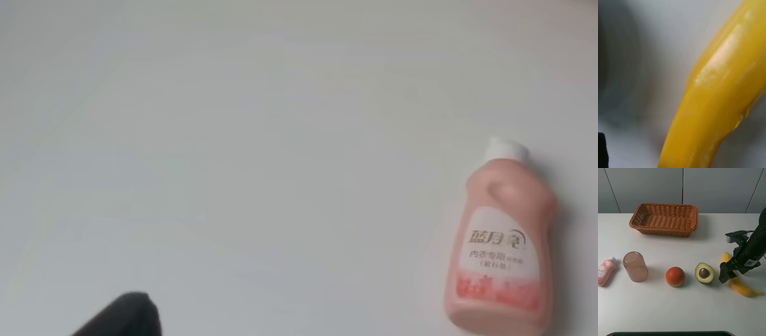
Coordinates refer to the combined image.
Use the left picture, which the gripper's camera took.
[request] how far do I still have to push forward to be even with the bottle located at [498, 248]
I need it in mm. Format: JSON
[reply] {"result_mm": 206}
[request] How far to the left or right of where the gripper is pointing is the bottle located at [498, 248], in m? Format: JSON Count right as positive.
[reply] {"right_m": 0.075}
